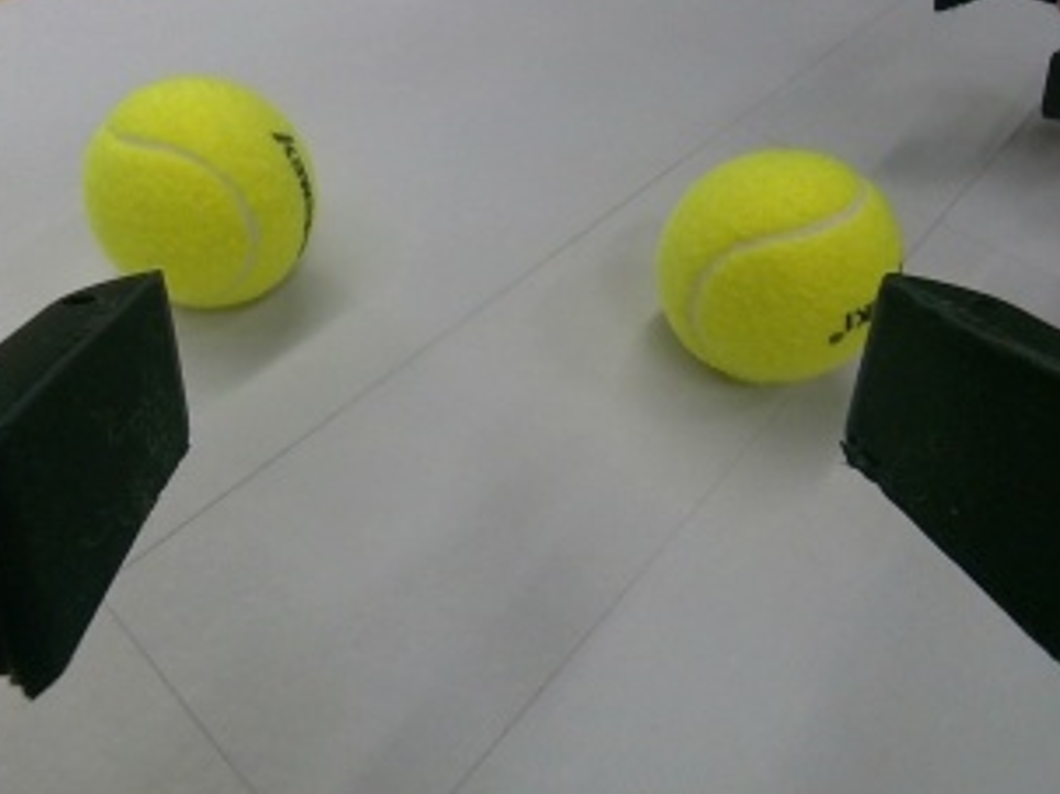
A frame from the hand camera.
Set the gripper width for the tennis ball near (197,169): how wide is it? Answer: ~6.1 centimeters.
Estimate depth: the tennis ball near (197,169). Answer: ~19.9 centimeters.
